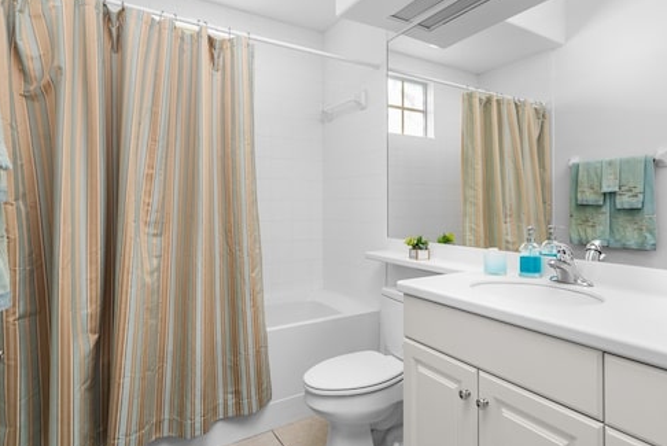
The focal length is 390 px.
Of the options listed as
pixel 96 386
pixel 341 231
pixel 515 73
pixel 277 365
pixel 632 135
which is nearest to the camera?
pixel 632 135

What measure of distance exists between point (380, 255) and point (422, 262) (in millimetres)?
319

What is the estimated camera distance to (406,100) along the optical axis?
82.2 inches

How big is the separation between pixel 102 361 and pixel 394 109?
1835 millimetres

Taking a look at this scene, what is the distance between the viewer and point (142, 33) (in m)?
1.78

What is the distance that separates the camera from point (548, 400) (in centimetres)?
88

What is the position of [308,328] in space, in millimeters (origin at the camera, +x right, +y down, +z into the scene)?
(-125, 564, 2162)

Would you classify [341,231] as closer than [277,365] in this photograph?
No

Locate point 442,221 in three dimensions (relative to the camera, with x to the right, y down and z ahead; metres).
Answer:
(0.55, -0.01, 1.92)

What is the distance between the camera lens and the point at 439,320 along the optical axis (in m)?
1.18

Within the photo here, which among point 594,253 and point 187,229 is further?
point 187,229

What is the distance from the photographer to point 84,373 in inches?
64.5

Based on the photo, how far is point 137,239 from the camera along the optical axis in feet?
5.75

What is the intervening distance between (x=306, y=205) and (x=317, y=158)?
1.21ft

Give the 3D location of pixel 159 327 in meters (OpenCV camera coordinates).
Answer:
(-0.74, 0.45, 1.81)

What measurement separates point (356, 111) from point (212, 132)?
102 centimetres

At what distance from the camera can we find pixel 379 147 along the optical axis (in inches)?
93.2

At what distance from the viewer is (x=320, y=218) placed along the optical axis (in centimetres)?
306

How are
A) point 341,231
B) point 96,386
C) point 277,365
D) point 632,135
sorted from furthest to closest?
point 341,231, point 277,365, point 96,386, point 632,135

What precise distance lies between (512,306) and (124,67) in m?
1.78

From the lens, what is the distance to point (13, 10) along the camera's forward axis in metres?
1.58

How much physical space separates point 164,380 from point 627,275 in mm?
1851

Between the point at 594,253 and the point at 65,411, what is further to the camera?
the point at 65,411
